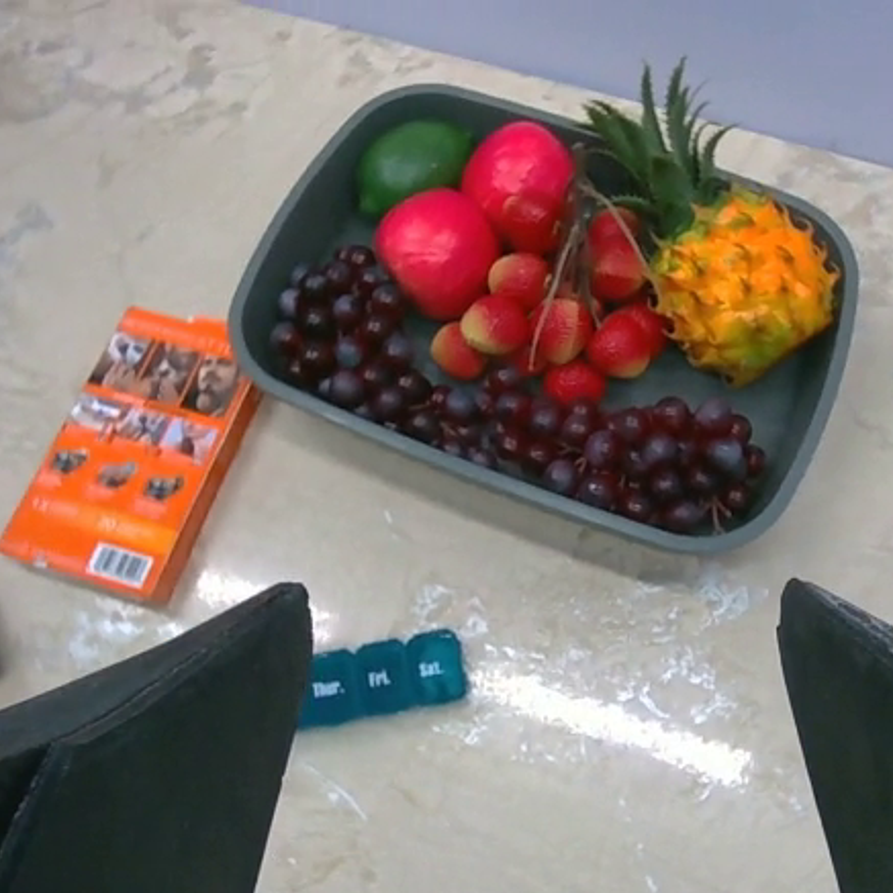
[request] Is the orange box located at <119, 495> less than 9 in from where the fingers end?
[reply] no
